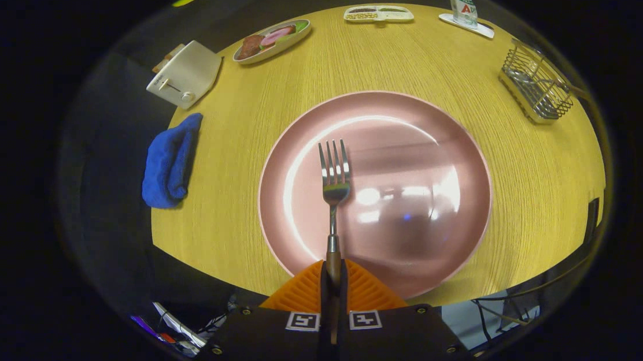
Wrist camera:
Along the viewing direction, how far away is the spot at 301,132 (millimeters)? 184 millimeters
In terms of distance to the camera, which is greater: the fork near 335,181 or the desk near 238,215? The desk
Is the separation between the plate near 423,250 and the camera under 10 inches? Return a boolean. True
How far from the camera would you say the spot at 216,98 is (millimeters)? 309 millimeters
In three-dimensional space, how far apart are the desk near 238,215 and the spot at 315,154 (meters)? 0.133 meters
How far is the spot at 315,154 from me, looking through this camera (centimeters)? 18.6 centimeters
